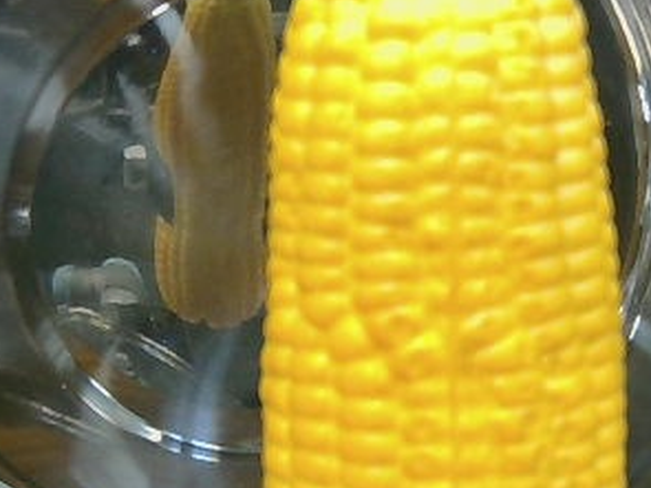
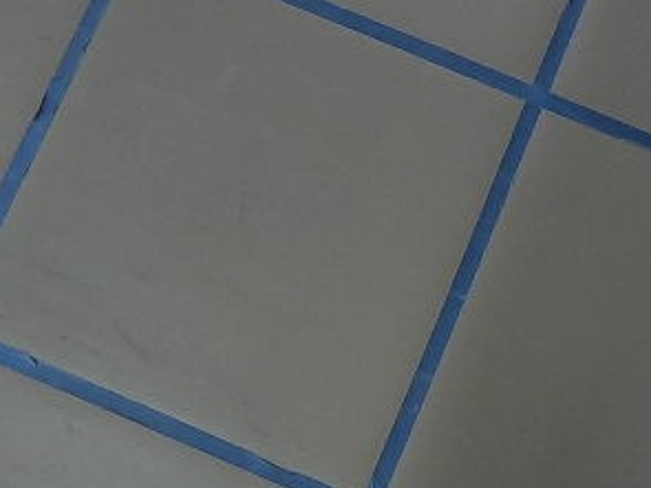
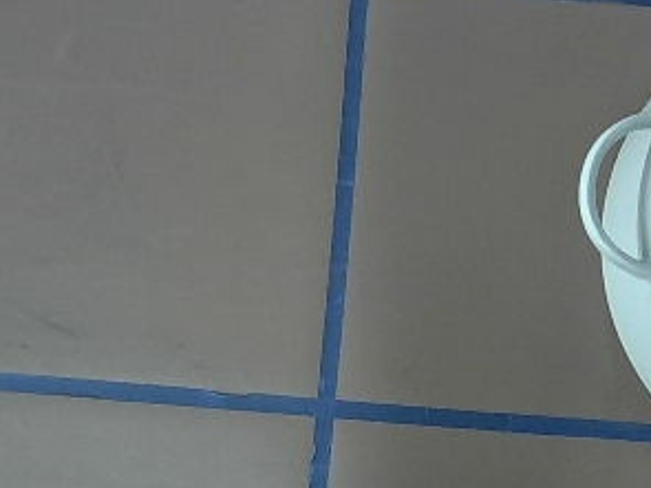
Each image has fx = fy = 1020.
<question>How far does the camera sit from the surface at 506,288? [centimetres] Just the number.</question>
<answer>54.7</answer>
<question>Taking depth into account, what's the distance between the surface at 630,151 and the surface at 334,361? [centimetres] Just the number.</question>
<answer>18.7</answer>
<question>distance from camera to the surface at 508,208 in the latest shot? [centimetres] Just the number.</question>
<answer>55.1</answer>
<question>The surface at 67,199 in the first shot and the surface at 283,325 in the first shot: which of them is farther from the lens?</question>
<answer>surface at 67,199 in the first shot</answer>
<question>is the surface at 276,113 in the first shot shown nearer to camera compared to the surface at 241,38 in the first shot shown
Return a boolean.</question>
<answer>True</answer>
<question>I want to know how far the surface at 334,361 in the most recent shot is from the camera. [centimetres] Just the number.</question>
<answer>54.4</answer>
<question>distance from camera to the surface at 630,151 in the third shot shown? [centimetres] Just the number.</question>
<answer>47.4</answer>
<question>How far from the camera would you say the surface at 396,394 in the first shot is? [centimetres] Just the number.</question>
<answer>11.8</answer>
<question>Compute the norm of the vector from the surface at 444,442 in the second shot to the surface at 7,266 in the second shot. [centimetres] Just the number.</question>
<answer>24.7</answer>
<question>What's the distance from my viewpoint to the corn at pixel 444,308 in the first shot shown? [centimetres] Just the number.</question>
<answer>11.3</answer>
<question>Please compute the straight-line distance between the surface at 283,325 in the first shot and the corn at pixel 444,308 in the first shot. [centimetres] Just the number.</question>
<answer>2.2</answer>
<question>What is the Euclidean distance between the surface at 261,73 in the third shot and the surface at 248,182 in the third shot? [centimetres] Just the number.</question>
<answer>6.0</answer>
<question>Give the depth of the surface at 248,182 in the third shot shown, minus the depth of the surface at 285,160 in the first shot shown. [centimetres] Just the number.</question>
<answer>43.6</answer>
